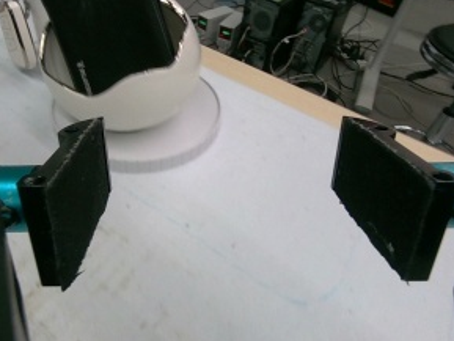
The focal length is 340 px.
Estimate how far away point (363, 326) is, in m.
0.220
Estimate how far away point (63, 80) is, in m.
0.288
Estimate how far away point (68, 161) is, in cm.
8.4
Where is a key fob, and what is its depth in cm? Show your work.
Pixel: (14, 29)
Edges: (8, 0), (26, 68)
Size in pixels = √((26 - 8)² + (68 - 0)²) = 70 px
Physical size ≈ 7.0 cm
Distance = focal length × physical size / size in pixels = 340 × 7.0 / 70 = 34.0 cm
